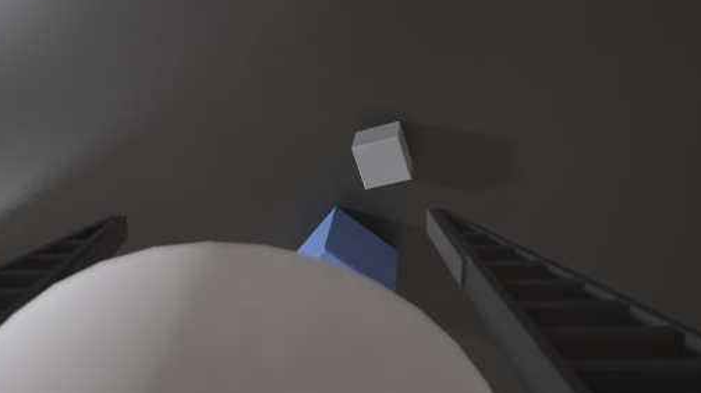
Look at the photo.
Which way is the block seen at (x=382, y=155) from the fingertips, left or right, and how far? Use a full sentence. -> The left/right displacement of the block seen at (x=382, y=155) relative to the tool tip is 4.3 cm right.
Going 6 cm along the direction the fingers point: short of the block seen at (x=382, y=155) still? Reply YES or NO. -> YES.
